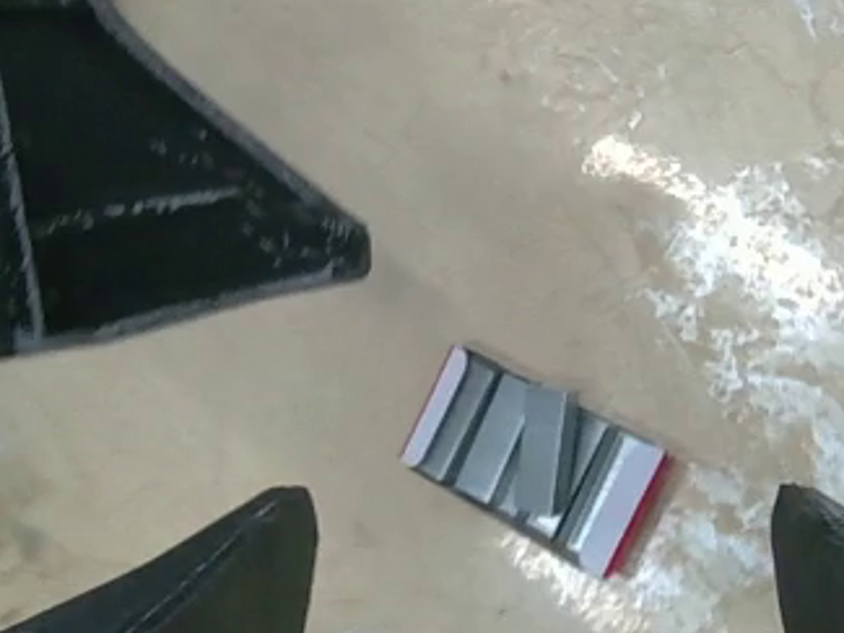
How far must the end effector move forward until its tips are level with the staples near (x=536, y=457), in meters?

0.085

